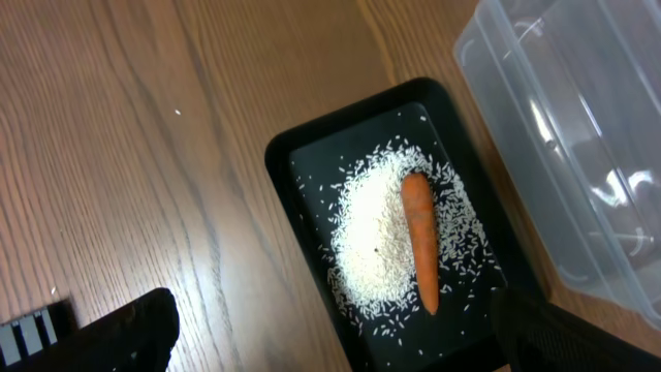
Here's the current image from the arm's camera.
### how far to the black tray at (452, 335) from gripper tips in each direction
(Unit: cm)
12.0 to the right / 20.7 down / 16.3 forward

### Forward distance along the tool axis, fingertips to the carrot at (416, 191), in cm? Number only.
21.8

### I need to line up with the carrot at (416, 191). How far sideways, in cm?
8.1 to the right

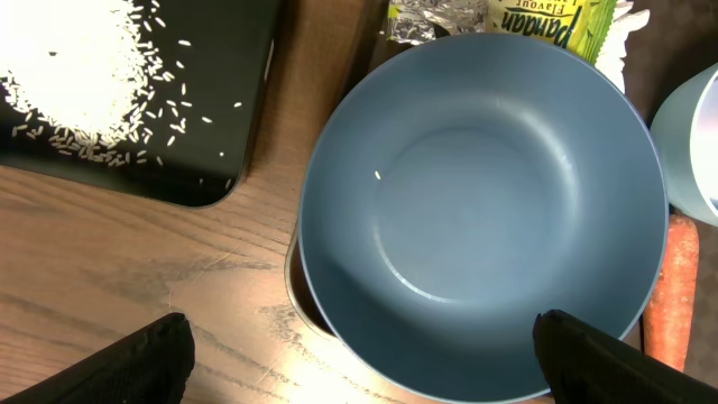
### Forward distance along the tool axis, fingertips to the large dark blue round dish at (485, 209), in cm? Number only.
14.5

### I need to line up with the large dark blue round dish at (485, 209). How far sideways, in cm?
8.2 to the right

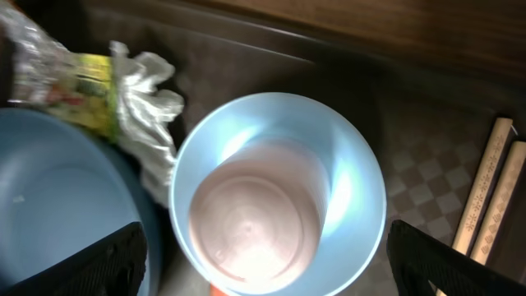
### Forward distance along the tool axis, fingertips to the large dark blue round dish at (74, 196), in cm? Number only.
11.3

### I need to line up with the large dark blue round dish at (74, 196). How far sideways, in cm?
15.8 to the left

